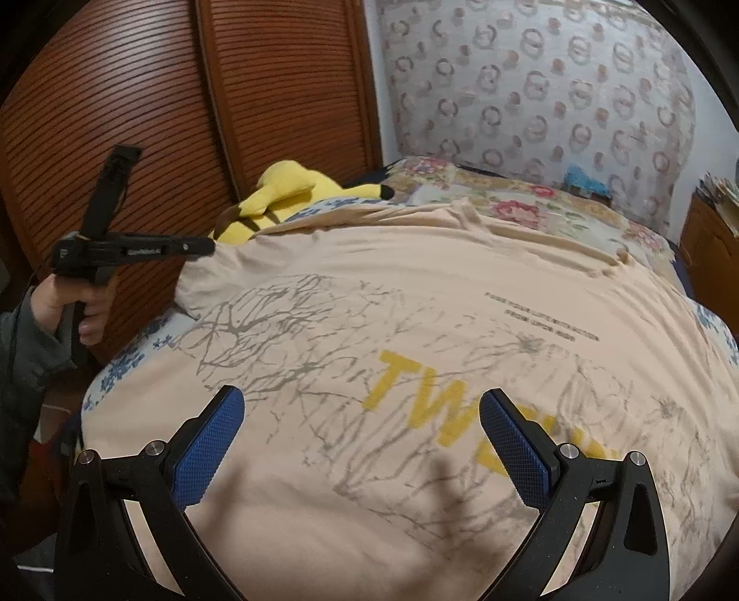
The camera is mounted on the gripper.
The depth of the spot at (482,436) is 13.7cm.
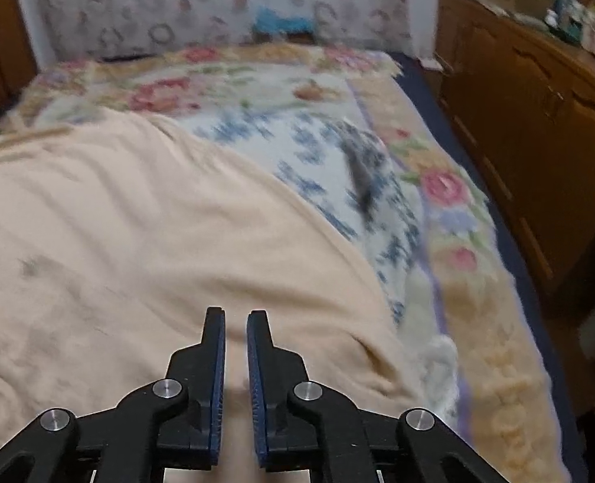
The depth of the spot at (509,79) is 112.8cm.
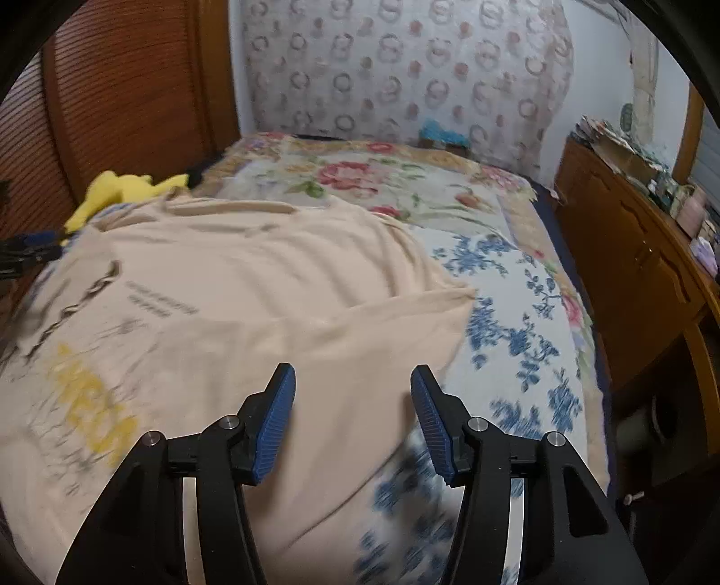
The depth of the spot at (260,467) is 6.7cm.
